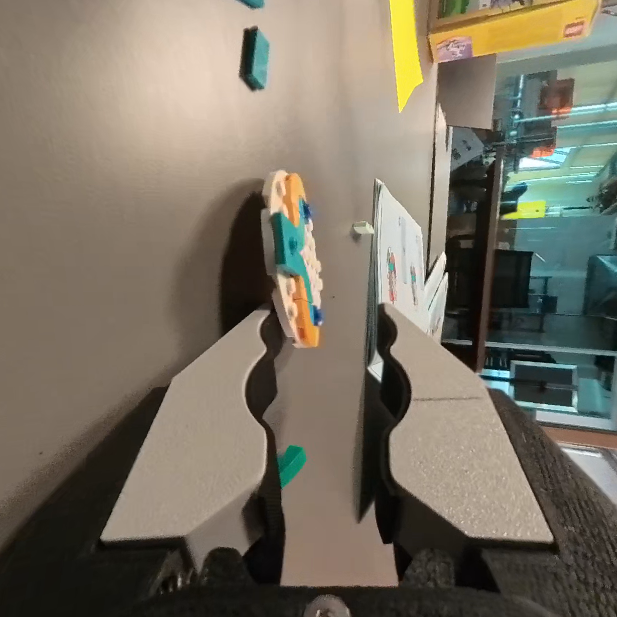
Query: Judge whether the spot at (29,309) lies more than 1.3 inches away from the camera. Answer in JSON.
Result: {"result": true}
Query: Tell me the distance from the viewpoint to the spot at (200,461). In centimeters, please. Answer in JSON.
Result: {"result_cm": 7.5}
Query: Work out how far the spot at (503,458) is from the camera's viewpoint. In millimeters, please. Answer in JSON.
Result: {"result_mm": 72}
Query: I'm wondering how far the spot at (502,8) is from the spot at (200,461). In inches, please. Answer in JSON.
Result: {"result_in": 18.3}
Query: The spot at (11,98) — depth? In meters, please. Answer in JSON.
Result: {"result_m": 0.076}
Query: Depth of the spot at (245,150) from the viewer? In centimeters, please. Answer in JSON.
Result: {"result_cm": 13.9}
